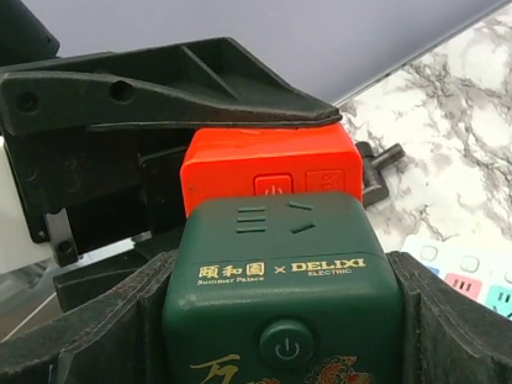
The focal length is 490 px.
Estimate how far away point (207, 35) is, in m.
0.661
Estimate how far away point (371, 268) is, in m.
0.116
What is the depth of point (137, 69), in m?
0.204
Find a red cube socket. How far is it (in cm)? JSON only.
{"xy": [228, 162], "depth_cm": 15.3}
